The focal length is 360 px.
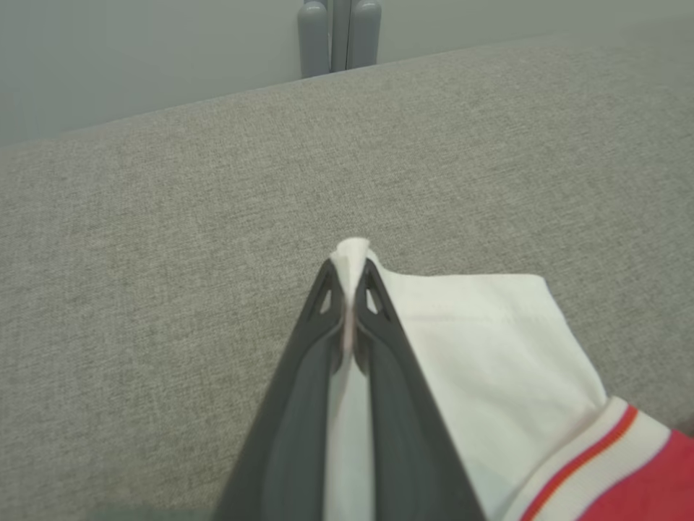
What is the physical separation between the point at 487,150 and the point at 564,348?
0.325 feet

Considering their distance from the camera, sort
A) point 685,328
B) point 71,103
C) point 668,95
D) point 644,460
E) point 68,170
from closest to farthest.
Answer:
point 644,460 < point 685,328 < point 68,170 < point 668,95 < point 71,103

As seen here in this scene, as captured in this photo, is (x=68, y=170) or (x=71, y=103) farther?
(x=71, y=103)

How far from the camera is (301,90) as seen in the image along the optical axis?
200 mm

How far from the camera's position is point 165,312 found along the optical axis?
0.13m

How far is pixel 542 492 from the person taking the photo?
0.360 ft

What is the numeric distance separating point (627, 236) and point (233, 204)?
0.18m

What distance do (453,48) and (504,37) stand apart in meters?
0.09

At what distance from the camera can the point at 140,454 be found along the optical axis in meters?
0.11

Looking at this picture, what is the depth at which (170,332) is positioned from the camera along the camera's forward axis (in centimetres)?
12.8

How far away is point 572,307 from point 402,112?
12.5 centimetres

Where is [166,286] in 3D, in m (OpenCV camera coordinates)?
(-0.071, 0.010, 0.136)

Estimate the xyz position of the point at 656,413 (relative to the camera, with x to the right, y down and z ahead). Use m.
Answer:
(0.113, 0.056, 0.127)

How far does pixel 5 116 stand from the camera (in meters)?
0.40

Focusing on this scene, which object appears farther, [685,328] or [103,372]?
[685,328]

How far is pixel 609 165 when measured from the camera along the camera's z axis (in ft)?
0.58

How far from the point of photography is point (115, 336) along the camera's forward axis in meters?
0.13

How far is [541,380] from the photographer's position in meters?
0.12

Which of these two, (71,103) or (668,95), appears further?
(71,103)

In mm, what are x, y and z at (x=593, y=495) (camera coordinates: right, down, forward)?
(76, 72, 108)

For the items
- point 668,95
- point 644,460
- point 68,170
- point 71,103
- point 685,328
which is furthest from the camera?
point 71,103

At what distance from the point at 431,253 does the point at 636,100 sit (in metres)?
0.17

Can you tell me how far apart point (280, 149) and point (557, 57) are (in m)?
0.20
